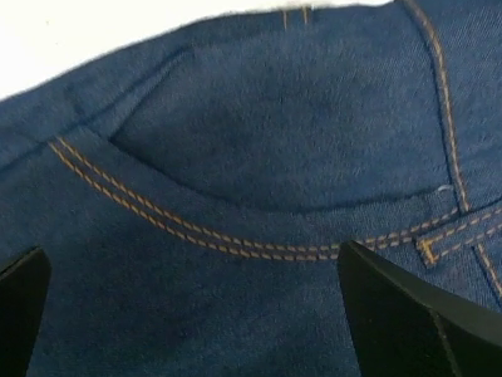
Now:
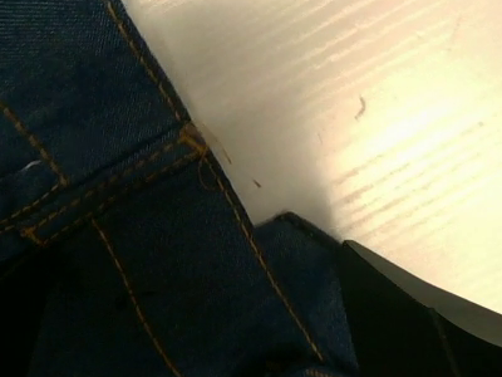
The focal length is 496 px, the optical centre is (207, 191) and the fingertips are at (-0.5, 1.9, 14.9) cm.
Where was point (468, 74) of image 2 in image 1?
out of view
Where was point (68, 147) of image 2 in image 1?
[481, 177]
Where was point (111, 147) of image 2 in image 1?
out of view
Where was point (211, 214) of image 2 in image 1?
out of view
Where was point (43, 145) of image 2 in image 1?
[461, 173]
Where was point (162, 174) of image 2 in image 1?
out of view
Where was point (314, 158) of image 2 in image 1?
out of view
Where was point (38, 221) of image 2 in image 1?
[435, 236]
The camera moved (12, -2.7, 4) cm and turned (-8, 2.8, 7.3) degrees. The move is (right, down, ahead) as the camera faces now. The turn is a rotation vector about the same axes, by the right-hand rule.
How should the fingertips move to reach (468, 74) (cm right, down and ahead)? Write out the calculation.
In image 1: out of view, so can't triangulate
Depth by eye ≈ 13.7 cm
Right of the camera = (x - centre x) * depth / focal length = (468 - 207) * 13.7 / 496 = 7.2 cm
Down from the camera = (y - centre y) * depth / focal length = (74 - 191) * 13.7 / 496 = -3.2 cm
Offset = (right, down, depth) - fingertips = (7.2, -3.2, 13.7) - (-0.5, 1.9, 14.9) = (7.7, -5.1, -1.2) cm
Would closing now pinch that exact spot? no
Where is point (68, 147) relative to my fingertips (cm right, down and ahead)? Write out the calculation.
In image 1: (481, 177)
Lens distortion: small
Corrected for the turn = (481, 177) rotated by (8, -2.8, -7.3) degrees = (447, 75)
Shift in x = 447 - 68 = 379 px
Pixels from centre = 447 - 207 = 240 px
Depth = (focal length * move right - pixels from centre * move ahead) / shift = (496 * 12 - 240 * 4) / 379 = (5952 - 960) / 379 = 4992 / 379 = 13.2 cm
Right of the camera = (x - centre x) * depth / focal length = (68 - 207) * 13.2 / 496 = -3.7 cm
Down from the camera = (y - centre y) * depth / focal length = (147 - 191) * 13.2 / 496 = -1.2 cm
Offset = (right, down, depth) - fingertips = (-3.7, -1.2, 13.2) - (-0.5, 1.9, 14.9) = (-3.2, -3.1, -1.7) cm
Would closing now pinch that exact spot? no
